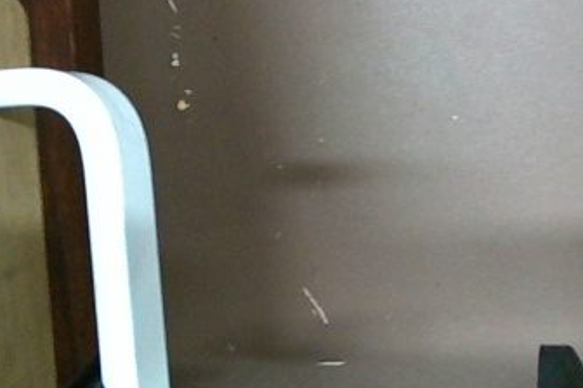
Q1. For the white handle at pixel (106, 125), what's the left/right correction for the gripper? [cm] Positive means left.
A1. +4.3

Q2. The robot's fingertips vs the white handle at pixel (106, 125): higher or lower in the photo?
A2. lower

